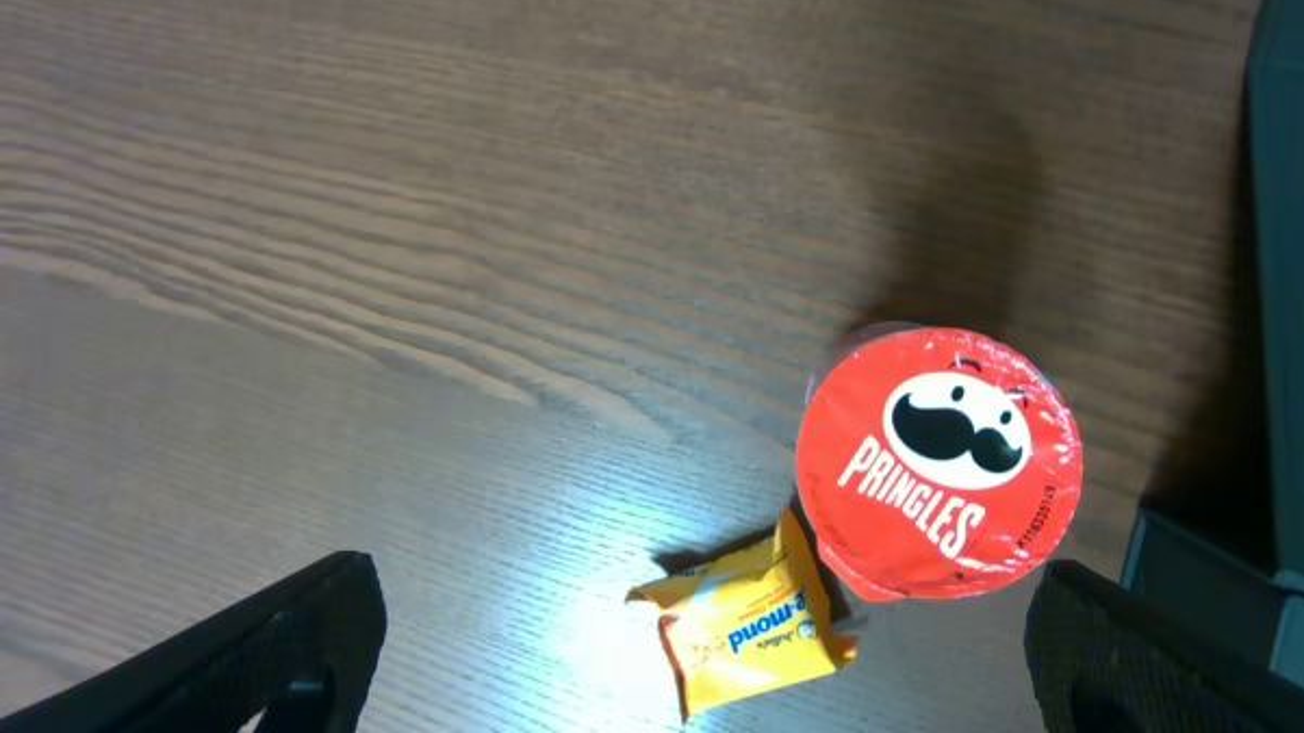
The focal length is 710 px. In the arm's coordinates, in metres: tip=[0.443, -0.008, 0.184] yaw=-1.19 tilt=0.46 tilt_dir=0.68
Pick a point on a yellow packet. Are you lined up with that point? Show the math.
Yellow packet: at (749, 638)
Spot straight below the gripper: (767, 421)
Gap right in the picture ~ -0.004 m
Gap up in the picture ~ -0.078 m
Picture right, in the arm's axes = (cos(yaw), sin(yaw)) = (cos(-1.19), sin(-1.19)) = (0.372, -0.928)
Picture up, in the arm's axes = (-sin(yaw), cos(yaw)) = (0.928, 0.372)
Move = gap right * picture right + gap up * picture up = -0.004 * (0.372, -0.928) + (-0.078) * (0.928, 0.372) = (-0.074, -0.025) m
New position = tip + move = (0.443, -0.008) + (-0.074, -0.025) = (0.369, -0.033) m
Distance to move = sqrt((-0.074)**2 + (-0.025)**2) = 0.078 m
Lined up (within 0.02 m)? 0.078 >= 0.02, so no
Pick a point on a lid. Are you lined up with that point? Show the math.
Lid: at (938, 449)
Spot straight below the gripper: (767, 421)
Gap right in the picture ~ 0.049 m
Gap up in the picture ~ 0.005 m (as if seen from straight overhead; perspective puts the point's pixel below the landing spot)
Picture right, in the arm's axes = (cos(yaw), sin(yaw)) = (cos(-1.19), sin(-1.19)) = (0.372, -0.928)
Picture up, in the arm's axes = (-sin(yaw), cos(yaw)) = (0.928, 0.372)
Move = gap right * picture right + gap up * picture up = 0.049 * (0.372, -0.928) + 0.005 * (0.928, 0.372) = (0.023, -0.044) m
New position = tip + move = (0.443, -0.008) + (0.023, -0.044) = (0.466, -0.052) m
Distance to move = sqrt(0.023**2 + (-0.044)**2) = 0.050 m
Lined up (within 0.02 m)? 0.050 >= 0.02, so no
